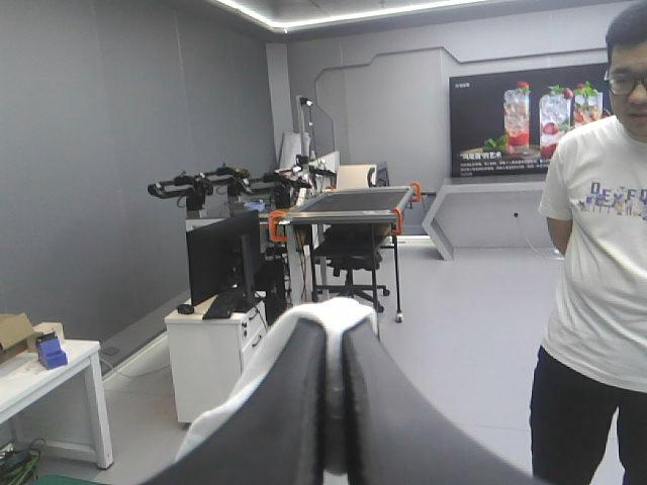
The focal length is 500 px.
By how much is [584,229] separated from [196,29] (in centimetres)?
389.5

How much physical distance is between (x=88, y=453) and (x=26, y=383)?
696 mm

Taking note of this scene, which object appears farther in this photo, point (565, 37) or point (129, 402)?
point (565, 37)

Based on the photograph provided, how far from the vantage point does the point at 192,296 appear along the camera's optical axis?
2.559 meters

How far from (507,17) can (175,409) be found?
182.91 inches

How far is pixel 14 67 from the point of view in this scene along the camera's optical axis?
2.625m

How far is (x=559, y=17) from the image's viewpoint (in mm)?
4921

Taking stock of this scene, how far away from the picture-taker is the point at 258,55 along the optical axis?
17.952 ft

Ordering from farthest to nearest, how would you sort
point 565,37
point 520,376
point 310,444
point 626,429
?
1. point 565,37
2. point 520,376
3. point 626,429
4. point 310,444

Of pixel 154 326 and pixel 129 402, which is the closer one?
pixel 129 402

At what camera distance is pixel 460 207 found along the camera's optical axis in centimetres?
528.9

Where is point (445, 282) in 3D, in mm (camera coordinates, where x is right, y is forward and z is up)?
(1122, 4576, -582)

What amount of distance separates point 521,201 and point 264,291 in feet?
10.323

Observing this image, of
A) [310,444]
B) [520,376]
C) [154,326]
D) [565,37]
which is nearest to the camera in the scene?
[310,444]

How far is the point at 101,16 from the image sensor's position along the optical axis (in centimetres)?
324.3

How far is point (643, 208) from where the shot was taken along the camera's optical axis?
1.163 metres

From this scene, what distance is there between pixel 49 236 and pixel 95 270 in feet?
1.442

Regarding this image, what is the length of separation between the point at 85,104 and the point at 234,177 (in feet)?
3.279

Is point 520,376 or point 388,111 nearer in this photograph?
point 520,376

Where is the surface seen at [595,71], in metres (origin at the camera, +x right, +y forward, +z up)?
(2.658, 4.904, 1.439)

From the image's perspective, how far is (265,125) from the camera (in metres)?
5.596

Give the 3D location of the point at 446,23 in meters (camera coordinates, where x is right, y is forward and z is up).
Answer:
(1.276, 5.188, 2.016)

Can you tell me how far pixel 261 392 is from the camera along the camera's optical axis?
0.084 m
